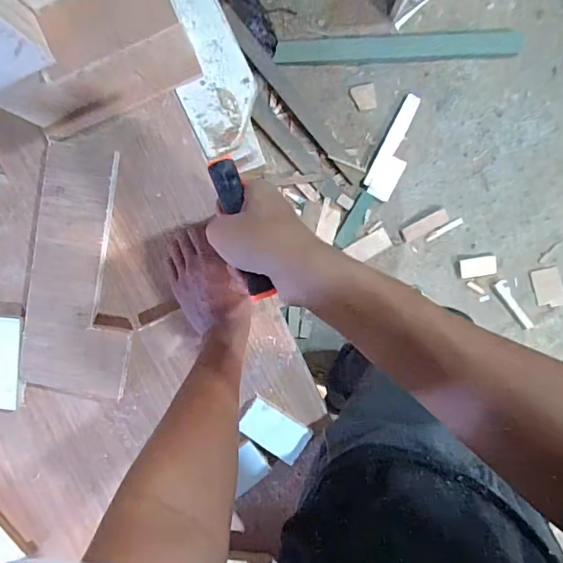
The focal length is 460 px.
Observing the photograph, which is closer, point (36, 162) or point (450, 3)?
point (36, 162)

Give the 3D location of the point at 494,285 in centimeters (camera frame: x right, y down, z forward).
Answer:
(59.0, 1.2, 127.0)

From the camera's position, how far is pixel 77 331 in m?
0.543

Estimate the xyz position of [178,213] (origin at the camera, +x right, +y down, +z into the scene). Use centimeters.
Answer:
(-12.4, -8.2, 55.1)

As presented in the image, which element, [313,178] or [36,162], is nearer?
[36,162]

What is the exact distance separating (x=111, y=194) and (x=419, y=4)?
1058mm

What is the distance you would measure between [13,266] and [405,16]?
1.127 m

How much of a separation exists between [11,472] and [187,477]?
1.346 feet

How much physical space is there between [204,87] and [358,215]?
0.778 meters

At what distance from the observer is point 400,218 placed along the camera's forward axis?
4.082 feet

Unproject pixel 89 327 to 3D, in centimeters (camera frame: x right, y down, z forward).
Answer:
(-22.6, 5.4, 54.2)

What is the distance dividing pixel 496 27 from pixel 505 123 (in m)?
0.243

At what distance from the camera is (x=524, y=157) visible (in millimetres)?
1221

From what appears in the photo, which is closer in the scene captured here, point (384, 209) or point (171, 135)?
point (171, 135)

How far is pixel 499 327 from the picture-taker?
4.142 feet

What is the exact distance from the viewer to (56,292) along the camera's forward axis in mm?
540

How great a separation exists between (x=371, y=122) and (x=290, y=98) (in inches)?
8.98

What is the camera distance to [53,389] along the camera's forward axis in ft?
1.823

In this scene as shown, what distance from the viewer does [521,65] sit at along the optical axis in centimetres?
119.1

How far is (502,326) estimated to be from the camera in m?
1.264

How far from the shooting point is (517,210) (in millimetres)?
1237
